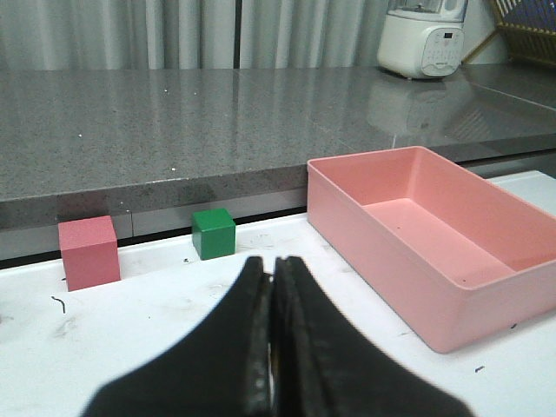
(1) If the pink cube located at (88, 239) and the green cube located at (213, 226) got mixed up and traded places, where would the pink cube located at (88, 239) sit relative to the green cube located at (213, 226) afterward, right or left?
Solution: right
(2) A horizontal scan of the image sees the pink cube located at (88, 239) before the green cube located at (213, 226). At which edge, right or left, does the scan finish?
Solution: right
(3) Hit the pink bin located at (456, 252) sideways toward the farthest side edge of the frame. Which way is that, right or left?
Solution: left
